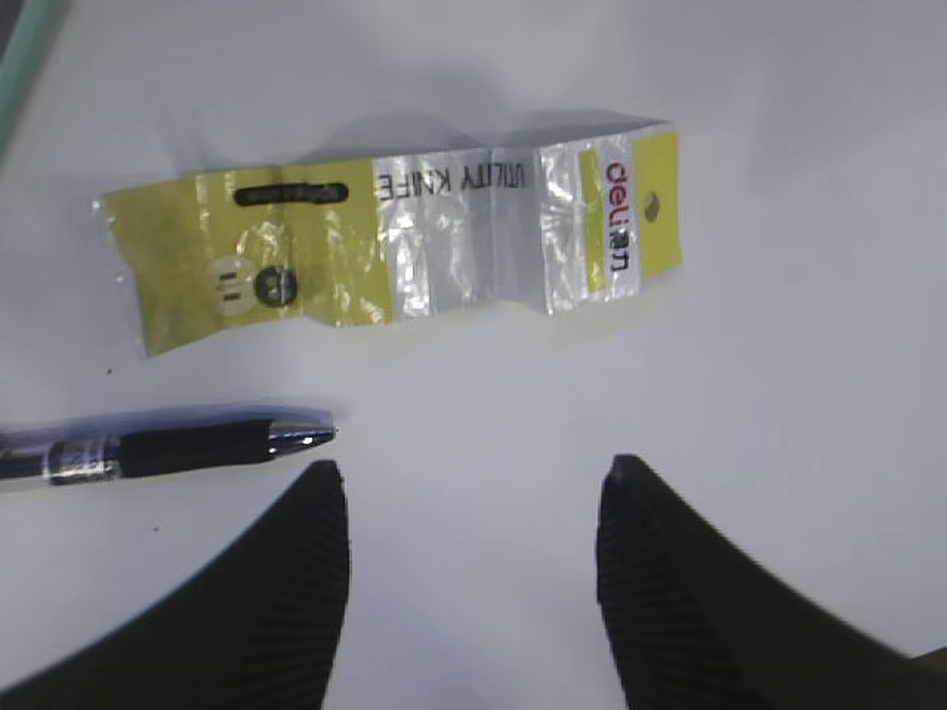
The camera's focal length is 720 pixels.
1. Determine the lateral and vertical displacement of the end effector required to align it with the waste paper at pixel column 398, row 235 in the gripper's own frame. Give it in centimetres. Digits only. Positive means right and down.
-1.5, -2.2
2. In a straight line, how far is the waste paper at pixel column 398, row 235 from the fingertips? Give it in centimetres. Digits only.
7.0
